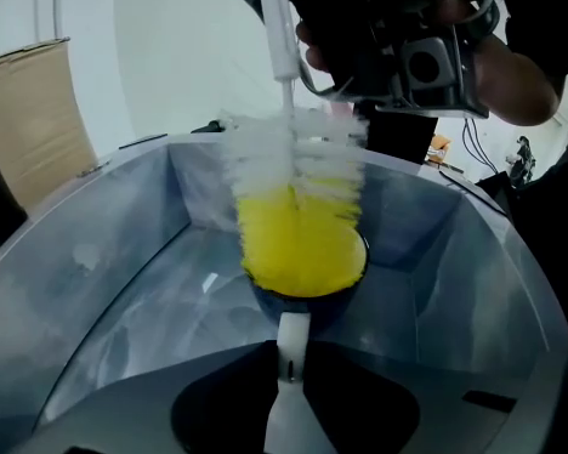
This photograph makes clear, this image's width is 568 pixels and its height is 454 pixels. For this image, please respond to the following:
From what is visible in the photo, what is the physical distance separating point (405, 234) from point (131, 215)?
0.313 metres

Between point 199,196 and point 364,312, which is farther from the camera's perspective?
point 199,196

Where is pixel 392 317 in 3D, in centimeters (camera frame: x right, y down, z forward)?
(11.1, 9.0, 15.5)

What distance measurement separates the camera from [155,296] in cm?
17.1

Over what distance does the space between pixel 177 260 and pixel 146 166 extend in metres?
0.123

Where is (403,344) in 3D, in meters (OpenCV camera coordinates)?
(0.114, 0.108, 0.133)

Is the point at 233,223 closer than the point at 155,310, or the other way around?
the point at 155,310

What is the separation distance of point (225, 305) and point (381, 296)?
16.6 cm

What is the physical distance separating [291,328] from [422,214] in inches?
6.67

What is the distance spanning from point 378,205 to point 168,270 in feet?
0.822

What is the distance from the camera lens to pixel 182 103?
592 mm

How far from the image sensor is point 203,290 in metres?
0.180

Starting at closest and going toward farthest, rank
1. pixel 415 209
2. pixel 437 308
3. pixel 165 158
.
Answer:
pixel 437 308
pixel 415 209
pixel 165 158

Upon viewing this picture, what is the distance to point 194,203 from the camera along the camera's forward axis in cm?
25.1

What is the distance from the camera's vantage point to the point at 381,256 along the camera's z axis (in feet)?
0.660

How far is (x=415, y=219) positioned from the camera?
0.547ft

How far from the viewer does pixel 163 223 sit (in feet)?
0.745

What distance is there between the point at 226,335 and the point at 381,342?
0.470 ft

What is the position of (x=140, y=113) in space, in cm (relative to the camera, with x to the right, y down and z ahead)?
(-43.5, -35.8, 44.4)

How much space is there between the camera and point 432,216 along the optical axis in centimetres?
15.9

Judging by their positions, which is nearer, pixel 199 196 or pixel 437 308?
pixel 437 308

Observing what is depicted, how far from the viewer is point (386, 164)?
165 mm

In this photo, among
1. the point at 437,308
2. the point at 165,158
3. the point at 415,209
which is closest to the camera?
the point at 437,308
